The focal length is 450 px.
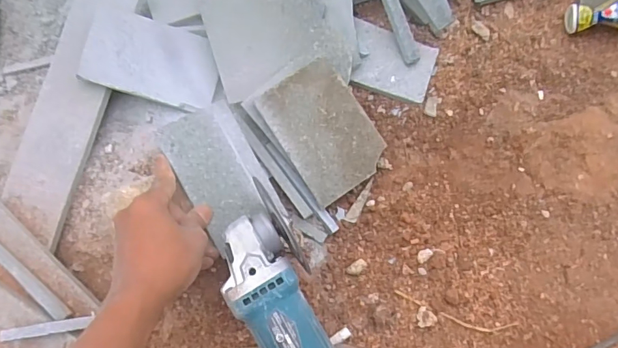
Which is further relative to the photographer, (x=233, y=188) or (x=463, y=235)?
(x=463, y=235)

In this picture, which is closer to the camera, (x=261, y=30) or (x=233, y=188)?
(x=233, y=188)

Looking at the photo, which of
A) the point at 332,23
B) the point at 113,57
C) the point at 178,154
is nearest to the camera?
the point at 178,154

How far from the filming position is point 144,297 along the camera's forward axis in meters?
0.347

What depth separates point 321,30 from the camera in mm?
559

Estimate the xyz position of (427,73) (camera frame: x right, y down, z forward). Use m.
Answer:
(0.153, -0.129, 0.587)

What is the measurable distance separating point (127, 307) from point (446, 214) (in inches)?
14.62

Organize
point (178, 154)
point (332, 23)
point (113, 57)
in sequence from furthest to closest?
point (332, 23) > point (113, 57) > point (178, 154)

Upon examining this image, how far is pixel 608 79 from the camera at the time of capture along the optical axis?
61.6 cm

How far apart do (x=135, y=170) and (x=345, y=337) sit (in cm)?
31.2

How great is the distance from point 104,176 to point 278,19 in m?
0.281

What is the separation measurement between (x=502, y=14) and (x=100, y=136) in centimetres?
56.1

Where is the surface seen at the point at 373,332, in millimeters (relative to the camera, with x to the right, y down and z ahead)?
(73, 178, 508)

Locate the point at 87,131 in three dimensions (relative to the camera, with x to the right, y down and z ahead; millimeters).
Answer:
(-261, -50, 534)

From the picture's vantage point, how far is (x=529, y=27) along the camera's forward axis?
0.638 metres

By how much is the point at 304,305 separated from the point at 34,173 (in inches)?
14.05

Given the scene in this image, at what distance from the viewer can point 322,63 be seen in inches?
21.05

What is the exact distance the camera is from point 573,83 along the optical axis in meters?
0.613

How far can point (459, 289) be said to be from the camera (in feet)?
1.717

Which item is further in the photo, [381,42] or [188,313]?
[381,42]

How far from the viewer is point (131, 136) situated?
558mm

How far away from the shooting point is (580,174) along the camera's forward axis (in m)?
0.556

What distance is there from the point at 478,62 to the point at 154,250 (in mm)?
470
